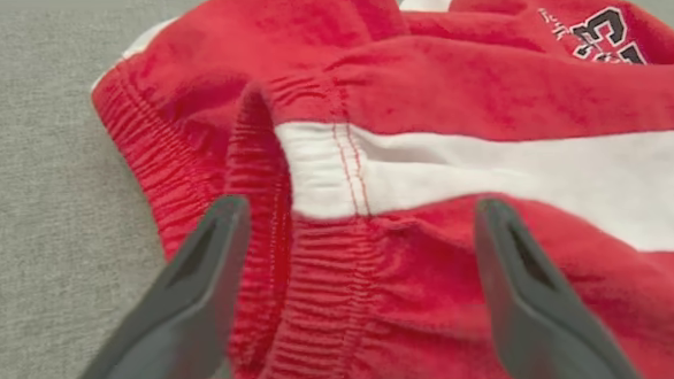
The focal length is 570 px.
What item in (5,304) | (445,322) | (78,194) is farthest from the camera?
(78,194)

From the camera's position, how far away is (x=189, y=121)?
0.16m

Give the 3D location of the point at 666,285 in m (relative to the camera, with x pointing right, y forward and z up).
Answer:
(0.079, 0.133, -0.023)

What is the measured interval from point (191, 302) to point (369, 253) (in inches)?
1.86

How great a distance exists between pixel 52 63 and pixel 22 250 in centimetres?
10.4

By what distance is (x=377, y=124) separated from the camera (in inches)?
5.01

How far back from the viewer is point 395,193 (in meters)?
0.12

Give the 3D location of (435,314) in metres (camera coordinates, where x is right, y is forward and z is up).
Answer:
(0.021, 0.120, -0.027)

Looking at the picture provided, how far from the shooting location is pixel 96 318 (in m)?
0.15

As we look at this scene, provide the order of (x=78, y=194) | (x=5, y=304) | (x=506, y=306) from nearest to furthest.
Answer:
(x=506, y=306) < (x=5, y=304) < (x=78, y=194)

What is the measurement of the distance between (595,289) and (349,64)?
0.259 feet

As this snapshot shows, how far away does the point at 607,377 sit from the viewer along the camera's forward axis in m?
0.07

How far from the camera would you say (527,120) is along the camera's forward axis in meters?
0.16

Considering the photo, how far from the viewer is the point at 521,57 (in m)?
0.16

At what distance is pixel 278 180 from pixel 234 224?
0.04m

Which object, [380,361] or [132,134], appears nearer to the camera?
[380,361]

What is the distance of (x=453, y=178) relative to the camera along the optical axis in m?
0.13

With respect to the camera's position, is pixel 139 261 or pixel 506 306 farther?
pixel 139 261

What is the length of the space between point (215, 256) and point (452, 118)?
0.08 metres

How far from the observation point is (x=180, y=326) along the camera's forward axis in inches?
3.01

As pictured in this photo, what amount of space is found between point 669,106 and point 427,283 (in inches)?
4.49

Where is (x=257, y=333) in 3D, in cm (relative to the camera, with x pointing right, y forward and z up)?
(-1.8, 12.9, -3.3)

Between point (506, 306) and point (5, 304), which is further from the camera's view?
point (5, 304)
